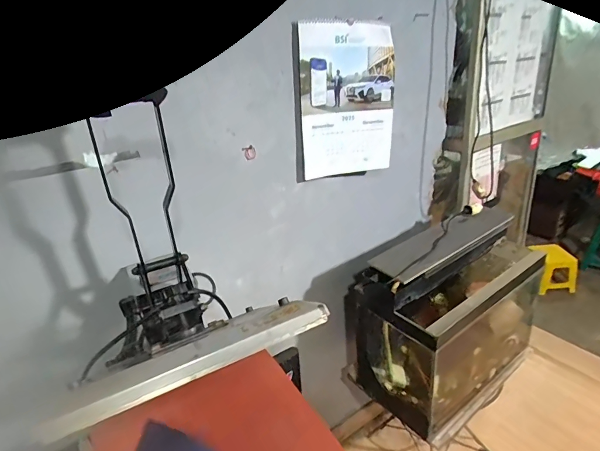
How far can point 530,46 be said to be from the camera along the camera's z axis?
4.831 ft

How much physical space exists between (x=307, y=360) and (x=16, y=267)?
1105mm

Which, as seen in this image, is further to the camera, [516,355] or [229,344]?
[516,355]

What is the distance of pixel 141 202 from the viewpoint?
0.925m

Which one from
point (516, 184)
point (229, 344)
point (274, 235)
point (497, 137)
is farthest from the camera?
point (516, 184)

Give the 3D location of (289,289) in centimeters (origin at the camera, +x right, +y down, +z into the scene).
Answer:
(-3.4, 21.1, 128.6)

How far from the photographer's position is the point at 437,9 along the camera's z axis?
1.239m

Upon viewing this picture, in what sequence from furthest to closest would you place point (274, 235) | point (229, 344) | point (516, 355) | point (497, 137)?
point (497, 137), point (516, 355), point (274, 235), point (229, 344)

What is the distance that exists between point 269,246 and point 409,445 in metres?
1.121

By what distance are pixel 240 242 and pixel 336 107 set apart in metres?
0.479

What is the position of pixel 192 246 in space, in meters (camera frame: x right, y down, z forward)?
(-0.293, 0.058, 1.049)

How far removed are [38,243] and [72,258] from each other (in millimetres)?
77

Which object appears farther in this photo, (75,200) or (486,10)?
(486,10)

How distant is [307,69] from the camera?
104.7cm

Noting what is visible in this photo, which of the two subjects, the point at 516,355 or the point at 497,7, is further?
the point at 516,355

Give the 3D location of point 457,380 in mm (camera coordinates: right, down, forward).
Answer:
(550, 542, 1353)

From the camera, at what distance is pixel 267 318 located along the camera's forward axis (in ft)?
1.776

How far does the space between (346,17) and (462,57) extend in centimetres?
54.8

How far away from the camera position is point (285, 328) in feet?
1.741

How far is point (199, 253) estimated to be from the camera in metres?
1.057

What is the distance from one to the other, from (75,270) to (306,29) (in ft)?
2.711

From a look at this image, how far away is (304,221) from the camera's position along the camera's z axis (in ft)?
4.425

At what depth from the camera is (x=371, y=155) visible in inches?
48.23
